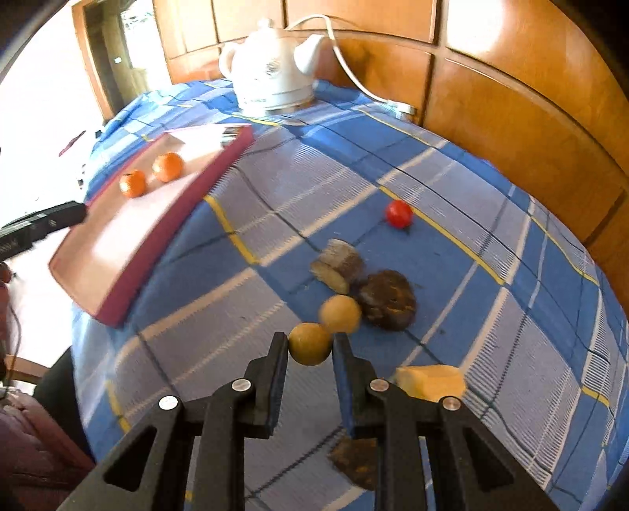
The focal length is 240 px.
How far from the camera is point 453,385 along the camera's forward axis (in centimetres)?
11.9

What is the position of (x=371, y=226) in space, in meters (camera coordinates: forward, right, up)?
(0.213, 0.056, 0.044)

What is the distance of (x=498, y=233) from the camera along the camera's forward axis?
206mm

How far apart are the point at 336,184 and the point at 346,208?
0.037 m

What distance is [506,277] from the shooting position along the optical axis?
17.9cm

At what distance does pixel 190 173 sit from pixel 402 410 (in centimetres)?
32.4

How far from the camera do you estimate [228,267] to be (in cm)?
19.0

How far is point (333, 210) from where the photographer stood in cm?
22.4

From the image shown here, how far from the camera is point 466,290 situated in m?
0.176

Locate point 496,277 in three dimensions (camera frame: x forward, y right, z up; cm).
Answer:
(18.0, 17.8, -0.2)

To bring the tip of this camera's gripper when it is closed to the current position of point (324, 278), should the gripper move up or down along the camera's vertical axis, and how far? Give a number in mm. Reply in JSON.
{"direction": "up", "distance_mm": 34}

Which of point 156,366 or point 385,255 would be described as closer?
point 156,366

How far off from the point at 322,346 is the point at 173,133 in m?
0.413

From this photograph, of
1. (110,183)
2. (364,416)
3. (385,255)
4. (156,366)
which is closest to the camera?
(364,416)

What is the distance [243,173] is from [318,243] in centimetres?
11.9

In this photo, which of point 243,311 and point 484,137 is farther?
point 484,137

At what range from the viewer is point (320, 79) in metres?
0.425

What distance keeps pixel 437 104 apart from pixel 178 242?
44.2 centimetres

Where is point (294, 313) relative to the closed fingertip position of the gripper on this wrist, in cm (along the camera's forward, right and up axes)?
(4.3, -1.2, 0.9)

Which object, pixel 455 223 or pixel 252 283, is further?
pixel 455 223

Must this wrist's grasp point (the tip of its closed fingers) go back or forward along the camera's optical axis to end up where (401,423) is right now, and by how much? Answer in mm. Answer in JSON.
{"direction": "back", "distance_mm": 72}

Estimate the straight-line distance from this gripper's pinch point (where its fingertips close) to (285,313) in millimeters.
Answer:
48

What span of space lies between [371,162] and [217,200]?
18.2cm

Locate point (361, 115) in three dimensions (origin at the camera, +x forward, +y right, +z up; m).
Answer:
(0.336, 0.088, 0.268)

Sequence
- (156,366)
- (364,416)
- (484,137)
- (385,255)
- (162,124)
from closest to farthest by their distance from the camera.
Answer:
(364,416) < (156,366) < (385,255) < (484,137) < (162,124)

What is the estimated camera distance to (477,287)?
0.176 m

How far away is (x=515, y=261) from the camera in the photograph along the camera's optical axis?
0.187m
